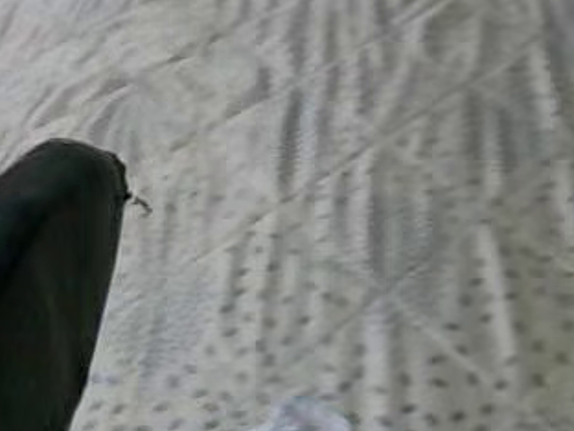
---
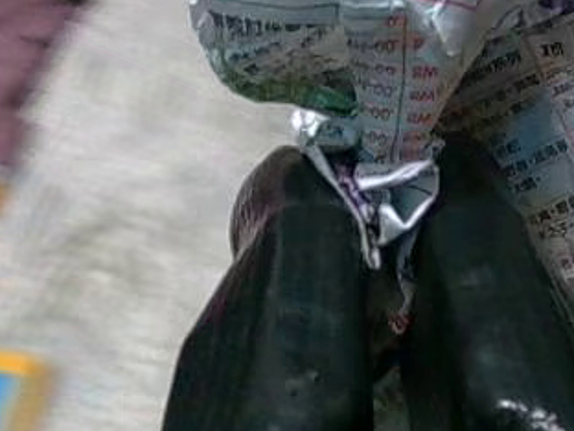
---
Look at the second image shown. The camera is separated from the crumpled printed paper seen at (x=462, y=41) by 7.1 cm.
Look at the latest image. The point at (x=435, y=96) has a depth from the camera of 7.3 cm.
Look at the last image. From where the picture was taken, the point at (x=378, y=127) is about 7.5 cm away.
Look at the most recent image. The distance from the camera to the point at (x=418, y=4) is 6.7 cm.
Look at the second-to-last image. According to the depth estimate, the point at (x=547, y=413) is 40.0 cm from the camera.
